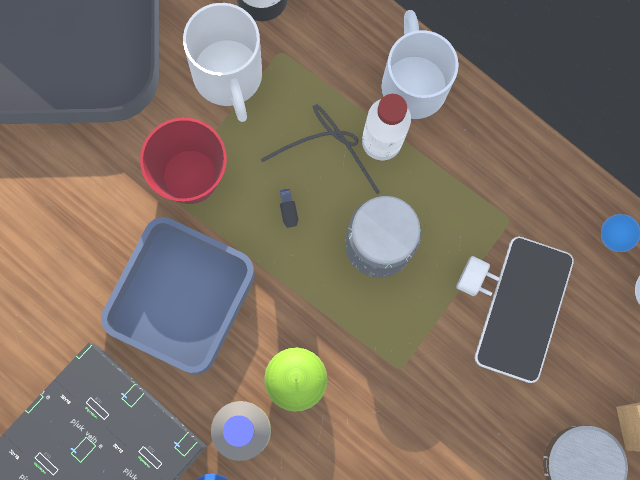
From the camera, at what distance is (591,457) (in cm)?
110.7

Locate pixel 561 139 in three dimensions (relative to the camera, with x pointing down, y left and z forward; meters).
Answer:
(-0.117, -0.280, 1.204)

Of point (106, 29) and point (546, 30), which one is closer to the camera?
point (106, 29)

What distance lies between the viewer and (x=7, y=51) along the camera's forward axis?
120.1 centimetres

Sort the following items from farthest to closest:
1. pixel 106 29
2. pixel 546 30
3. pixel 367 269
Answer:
pixel 546 30 > pixel 106 29 > pixel 367 269

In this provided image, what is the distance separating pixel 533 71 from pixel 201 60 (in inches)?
34.49

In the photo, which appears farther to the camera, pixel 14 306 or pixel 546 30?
pixel 546 30

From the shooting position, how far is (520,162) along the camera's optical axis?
1198mm

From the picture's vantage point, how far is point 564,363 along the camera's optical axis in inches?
45.62

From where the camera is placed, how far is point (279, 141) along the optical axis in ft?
3.917

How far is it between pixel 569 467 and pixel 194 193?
50.8cm

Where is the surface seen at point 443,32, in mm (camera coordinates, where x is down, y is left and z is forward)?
(-407, -242, 2036)

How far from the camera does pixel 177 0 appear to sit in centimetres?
122.1

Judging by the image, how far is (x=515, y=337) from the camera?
1.154 meters

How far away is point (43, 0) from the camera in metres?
1.213

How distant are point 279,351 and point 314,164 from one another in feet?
0.712

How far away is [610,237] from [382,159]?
0.269 m
